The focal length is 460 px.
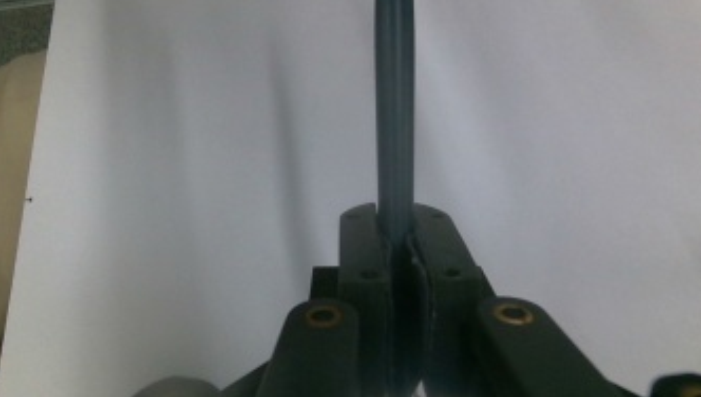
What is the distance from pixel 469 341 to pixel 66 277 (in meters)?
0.165

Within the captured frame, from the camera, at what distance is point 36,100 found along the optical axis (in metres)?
0.305

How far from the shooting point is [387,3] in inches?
3.11

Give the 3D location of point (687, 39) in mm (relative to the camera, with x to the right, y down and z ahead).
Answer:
(177, -84, 241)

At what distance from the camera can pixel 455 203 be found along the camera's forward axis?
19.3 centimetres

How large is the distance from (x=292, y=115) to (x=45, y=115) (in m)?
0.113

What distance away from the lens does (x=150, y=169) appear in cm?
19.8

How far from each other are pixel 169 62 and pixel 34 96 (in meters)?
0.145

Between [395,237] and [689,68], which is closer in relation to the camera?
[395,237]

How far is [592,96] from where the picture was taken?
222 mm

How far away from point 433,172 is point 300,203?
2.33 inches

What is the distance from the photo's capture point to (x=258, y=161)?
0.659 ft

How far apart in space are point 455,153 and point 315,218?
6.9 cm

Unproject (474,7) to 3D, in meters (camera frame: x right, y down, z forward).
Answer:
(0.066, -0.102, 0.248)

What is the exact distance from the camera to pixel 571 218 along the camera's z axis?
0.626 ft

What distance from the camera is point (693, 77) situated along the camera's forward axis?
0.229m

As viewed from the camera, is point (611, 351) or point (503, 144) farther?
point (503, 144)

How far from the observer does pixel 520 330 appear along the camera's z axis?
0.064 metres

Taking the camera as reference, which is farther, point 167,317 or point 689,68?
point 689,68

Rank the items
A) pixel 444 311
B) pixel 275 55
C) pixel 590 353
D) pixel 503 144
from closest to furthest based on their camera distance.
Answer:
pixel 444 311, pixel 590 353, pixel 503 144, pixel 275 55

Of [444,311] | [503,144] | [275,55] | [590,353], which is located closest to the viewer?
[444,311]

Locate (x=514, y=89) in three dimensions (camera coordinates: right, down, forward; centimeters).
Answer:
(7.9, -5.2, 22.3)

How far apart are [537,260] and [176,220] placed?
0.481 feet
